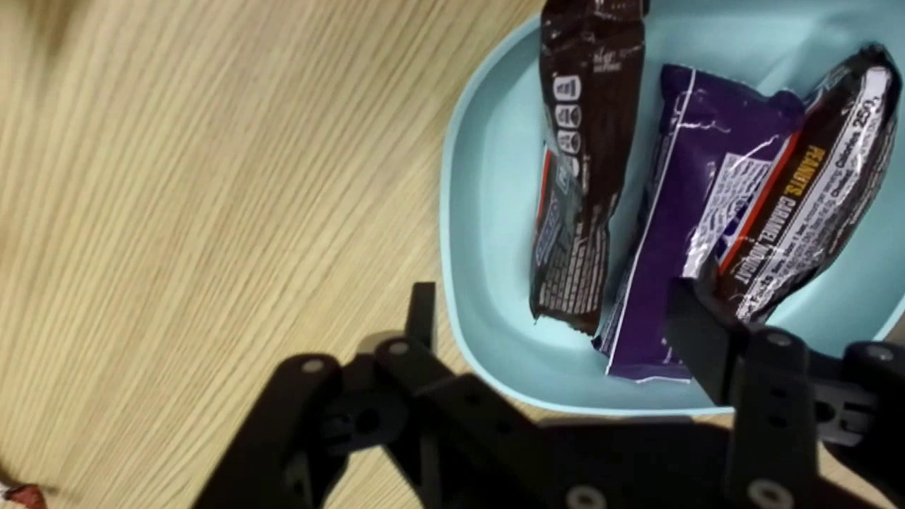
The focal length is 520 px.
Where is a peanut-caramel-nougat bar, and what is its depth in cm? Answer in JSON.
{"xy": [807, 191], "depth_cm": 18.6}
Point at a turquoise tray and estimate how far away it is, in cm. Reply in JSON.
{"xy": [459, 211], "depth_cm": 20.9}
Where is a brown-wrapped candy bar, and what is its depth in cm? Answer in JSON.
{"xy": [591, 162], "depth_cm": 17.5}
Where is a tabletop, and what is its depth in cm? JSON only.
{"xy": [232, 177], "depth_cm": 22.9}
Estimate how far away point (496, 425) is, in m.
0.088
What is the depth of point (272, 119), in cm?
21.4
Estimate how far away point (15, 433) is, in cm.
33.0
